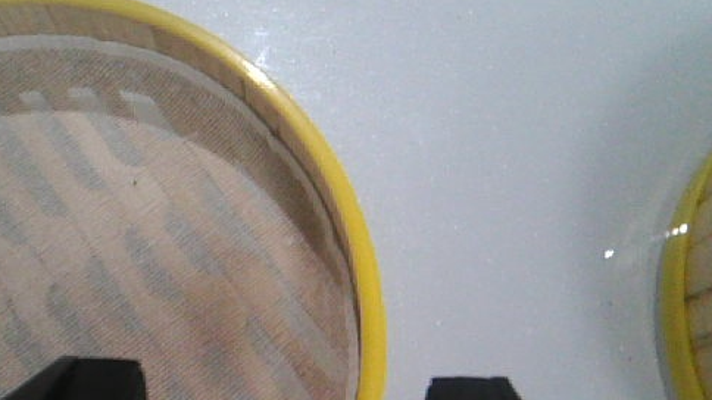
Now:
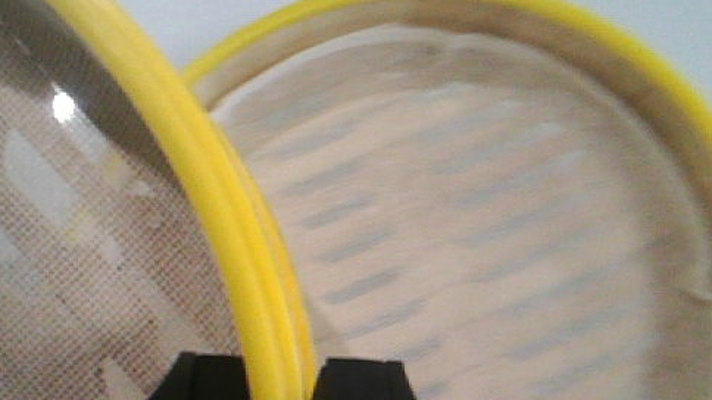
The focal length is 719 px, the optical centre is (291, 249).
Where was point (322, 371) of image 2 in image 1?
on the gripper
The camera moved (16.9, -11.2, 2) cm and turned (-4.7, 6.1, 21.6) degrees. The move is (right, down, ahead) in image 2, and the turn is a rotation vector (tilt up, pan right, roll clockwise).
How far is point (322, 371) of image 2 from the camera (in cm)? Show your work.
Match in image 1: it moves with the camera, so can't triangulate
Depth by eye ~ 10.8 cm
